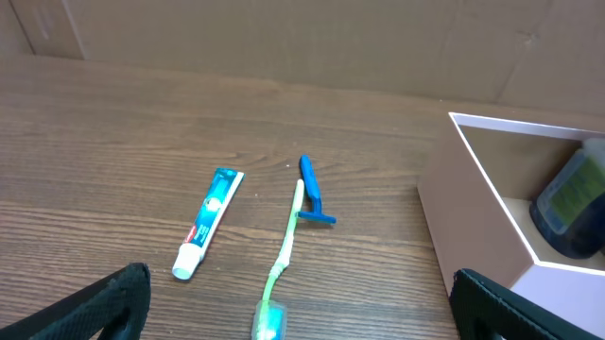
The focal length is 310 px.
please estimate depth for the spot at (191, 113)
(Unit: mm) Number only. Answer: 470
I want to know how far the spot at (319, 103) is from the camera. (Unit: mm) Number only. Answer: 541
What's the z-distance of the spot at (170, 154) from the camera in mm? Number only. Answer: 387
